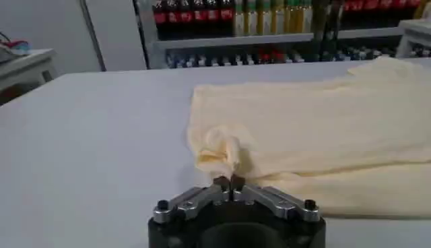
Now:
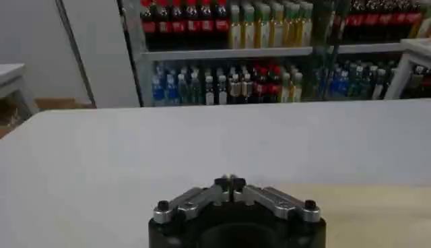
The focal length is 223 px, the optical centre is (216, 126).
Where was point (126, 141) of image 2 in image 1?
[132, 89]
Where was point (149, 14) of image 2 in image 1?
[159, 6]
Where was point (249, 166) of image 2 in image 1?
[226, 100]
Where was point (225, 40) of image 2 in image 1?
[229, 29]
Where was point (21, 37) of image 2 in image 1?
[49, 35]
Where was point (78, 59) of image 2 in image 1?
[98, 54]
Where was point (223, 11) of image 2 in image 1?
[227, 1]
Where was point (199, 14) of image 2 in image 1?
[206, 5]
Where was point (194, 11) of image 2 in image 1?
[200, 2]
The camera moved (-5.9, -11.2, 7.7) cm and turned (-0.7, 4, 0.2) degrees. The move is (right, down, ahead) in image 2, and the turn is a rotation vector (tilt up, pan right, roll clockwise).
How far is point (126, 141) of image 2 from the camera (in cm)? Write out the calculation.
In image 1: (132, 89)
Lens distortion: small
With the camera's turn undone = (132, 89) rotated by (0.7, -4, -0.2) degrees = (113, 85)
Disparity in y = 85 − 141 = -56 px
Pixels from centre = 85 − 126 = -41 px
Depth = (focal length × move down − pixels from centre × move ahead) ÷ disparity = (223 × (-11.2) − (-41) × 7.7) ÷ (-56) = (-2497.6 − (-315.7)) ÷ (-56) = -2181.9 ÷ (-56) = 39.0 cm
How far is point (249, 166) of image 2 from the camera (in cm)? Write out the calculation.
In image 1: (226, 100)
Lens distortion: small
With the camera's turn undone = (226, 100) rotated by (0.7, -4, -0.2) degrees = (210, 97)
Disparity in y = 97 − 166 = -69 px
Pixels from centre = 97 − 126 = -29 px
Depth = (focal length × move down − pixels from centre × move ahead) ÷ disparity = (223 × (-11.2) − (-29) × 7.7) ÷ (-69) = (-2497.6 − (-223.3)) ÷ (-69) = -2274.3 ÷ (-69) = 33.0 cm
